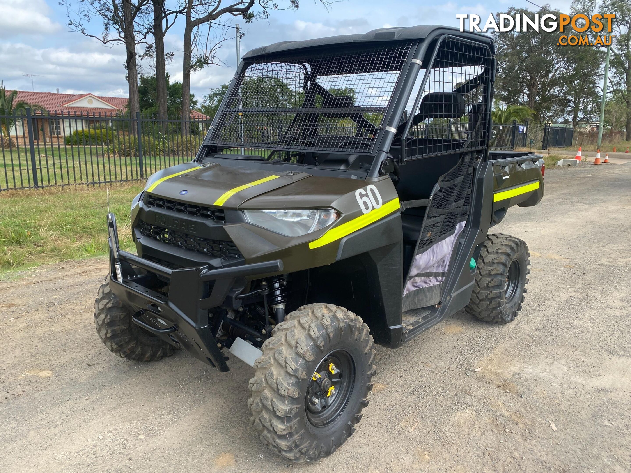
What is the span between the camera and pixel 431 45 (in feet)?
10.6

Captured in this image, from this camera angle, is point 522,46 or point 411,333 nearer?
point 411,333

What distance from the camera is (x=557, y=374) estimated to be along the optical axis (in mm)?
3645

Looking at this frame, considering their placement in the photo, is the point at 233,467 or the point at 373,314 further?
the point at 373,314

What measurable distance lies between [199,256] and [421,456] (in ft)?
5.25

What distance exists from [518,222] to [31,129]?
1037cm

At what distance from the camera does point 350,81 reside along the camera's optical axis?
3285 millimetres

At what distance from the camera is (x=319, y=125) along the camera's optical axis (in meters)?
3.25

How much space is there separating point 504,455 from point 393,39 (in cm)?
244

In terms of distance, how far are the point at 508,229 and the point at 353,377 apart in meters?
5.81

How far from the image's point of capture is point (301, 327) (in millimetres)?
2588

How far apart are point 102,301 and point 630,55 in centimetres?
4593

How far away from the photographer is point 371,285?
3.04 m

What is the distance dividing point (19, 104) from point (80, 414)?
125ft

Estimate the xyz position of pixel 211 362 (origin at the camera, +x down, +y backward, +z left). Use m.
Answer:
(0.68, -2.76, 0.56)

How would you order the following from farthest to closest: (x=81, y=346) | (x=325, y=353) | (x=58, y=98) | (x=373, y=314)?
1. (x=58, y=98)
2. (x=81, y=346)
3. (x=373, y=314)
4. (x=325, y=353)

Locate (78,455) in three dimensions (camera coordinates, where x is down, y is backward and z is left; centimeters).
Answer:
(116, -271, 125)

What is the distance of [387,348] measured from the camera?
4.01m

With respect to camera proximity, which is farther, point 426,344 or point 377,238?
point 426,344

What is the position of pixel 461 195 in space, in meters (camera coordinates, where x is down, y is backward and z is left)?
(-0.31, -3.80, -1.08)

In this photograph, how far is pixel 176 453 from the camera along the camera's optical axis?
2.75 meters

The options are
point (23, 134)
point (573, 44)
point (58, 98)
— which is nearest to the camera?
point (23, 134)

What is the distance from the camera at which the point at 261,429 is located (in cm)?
254
